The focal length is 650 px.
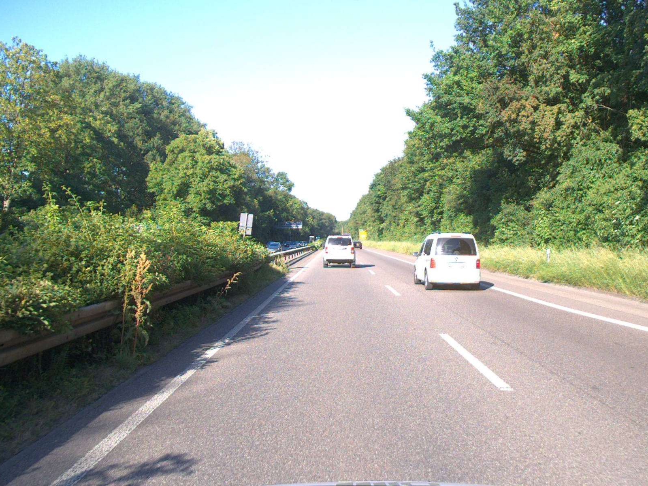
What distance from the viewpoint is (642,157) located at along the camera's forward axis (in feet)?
67.8

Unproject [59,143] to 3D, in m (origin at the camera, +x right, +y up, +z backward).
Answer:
(-16.41, 5.88, -41.40)

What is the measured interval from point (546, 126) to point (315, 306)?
22616 millimetres

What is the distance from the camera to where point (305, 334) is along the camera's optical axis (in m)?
10.5

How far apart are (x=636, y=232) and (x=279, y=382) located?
21170 millimetres

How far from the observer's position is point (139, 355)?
800 cm

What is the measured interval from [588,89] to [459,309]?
22708 mm

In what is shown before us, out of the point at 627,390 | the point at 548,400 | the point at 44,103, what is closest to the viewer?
the point at 548,400

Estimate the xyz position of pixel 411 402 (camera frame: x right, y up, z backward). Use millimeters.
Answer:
(812, -1411, -6050)

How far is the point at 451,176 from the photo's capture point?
5821 cm

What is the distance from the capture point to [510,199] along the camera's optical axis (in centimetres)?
4399

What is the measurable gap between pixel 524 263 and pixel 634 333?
1820 centimetres

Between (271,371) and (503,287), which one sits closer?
(271,371)

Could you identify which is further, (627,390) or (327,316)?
(327,316)

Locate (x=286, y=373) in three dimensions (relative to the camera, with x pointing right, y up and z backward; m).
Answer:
(-0.43, -1.42, -7.49)

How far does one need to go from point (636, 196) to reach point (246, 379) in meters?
21.6

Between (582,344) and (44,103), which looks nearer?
(582,344)

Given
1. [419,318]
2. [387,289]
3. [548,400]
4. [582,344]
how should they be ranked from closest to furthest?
[548,400] < [582,344] < [419,318] < [387,289]

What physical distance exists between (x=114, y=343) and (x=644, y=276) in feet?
49.0

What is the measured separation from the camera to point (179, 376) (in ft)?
23.8

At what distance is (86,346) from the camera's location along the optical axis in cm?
783

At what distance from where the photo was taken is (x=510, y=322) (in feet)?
39.7

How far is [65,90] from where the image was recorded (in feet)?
140
